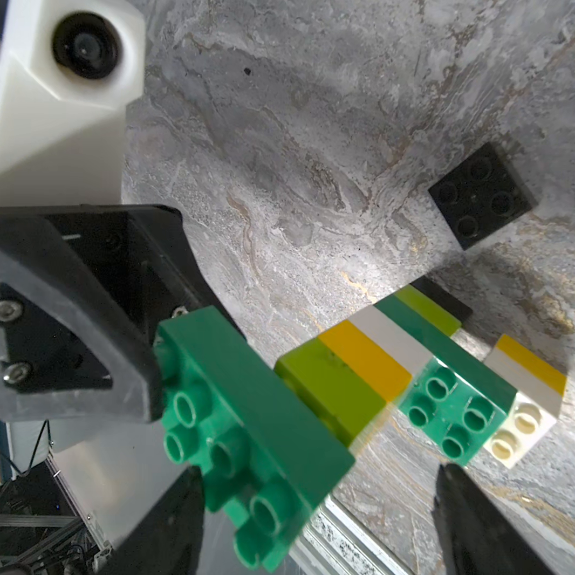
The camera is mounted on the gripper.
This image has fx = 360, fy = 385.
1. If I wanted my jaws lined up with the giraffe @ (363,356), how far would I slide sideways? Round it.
1 centimetre right
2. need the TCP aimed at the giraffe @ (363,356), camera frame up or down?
up
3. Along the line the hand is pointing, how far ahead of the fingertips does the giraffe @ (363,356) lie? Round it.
approx. 4 centimetres
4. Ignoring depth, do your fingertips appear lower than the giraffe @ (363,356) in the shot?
yes
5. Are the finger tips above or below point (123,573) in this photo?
above
